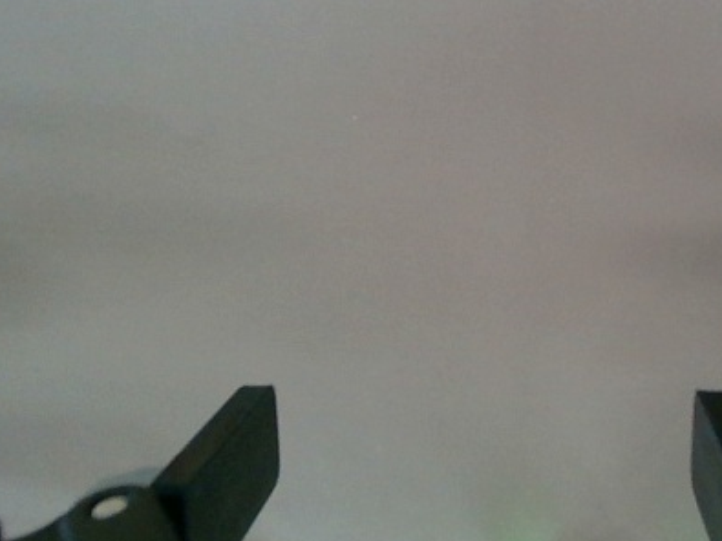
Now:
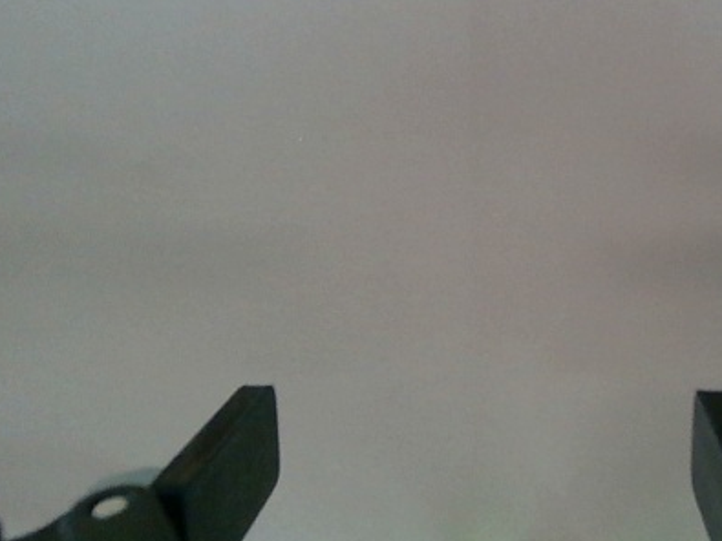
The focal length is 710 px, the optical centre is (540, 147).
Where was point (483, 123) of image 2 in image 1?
[541, 105]
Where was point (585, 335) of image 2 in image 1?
[636, 326]
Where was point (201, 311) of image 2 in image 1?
[247, 288]
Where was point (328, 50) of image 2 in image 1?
[384, 26]
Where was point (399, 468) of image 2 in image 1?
[441, 453]
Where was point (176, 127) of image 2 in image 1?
[227, 100]
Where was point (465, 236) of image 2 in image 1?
[517, 221]
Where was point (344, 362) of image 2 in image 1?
[389, 344]
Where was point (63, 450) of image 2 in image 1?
[107, 420]
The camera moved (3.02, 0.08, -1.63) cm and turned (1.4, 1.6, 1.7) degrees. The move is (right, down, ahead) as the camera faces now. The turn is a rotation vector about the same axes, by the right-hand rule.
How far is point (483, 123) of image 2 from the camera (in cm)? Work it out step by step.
Same point in image 1: (541, 105)
Lens distortion: small
Corrected for the turn = (541, 105) rotated by (-1.4, -1.6, -1.7) degrees = (520, 123)
Disparity in x = 520 − 483 = 37 px
Pixels from centre = 520 − 540 = -20 px
Depth = (focal length × move right − pixels from centre × move ahead) ÷ disparity = (710 × 3.02 − (-20) × (-1.63)) ÷ 37 = (2144.2 − 32.6) ÷ 37 = 2111.6 ÷ 37 = 57.1 cm
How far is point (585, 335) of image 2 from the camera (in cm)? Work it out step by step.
Same point in image 1: (636, 326)
Lens distortion: small
Corrected for the turn = (636, 326) rotated by (-1.4, -1.6, -1.7) degrees = (622, 341)
Disparity in x = 622 − 585 = 37 px
Pixels from centre = 622 − 540 = 82 px
Depth = (focal length × move right − pixels from centre × move ahead) ÷ disparity = (710 × 3.02 − 82 × (-1.63)) ÷ 37 = (2144.2 − (-133.66)) ÷ 37 = 2277.86 ÷ 37 = 61.6 cm
